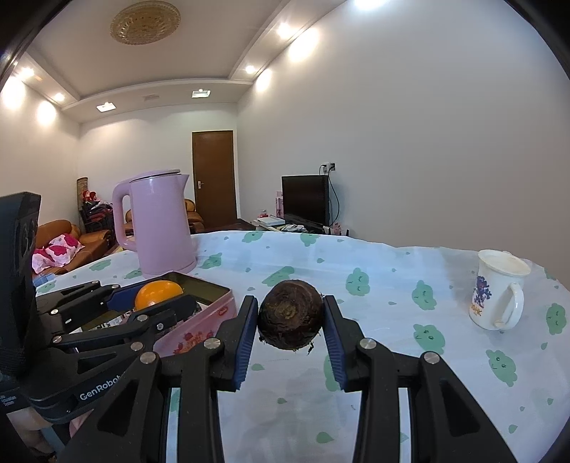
3D dist the cloth seen at 384,285 to point 128,212 (feet) = 14
the brown door range from camera (feet) = 14
dark screen (x, y) = 305,199
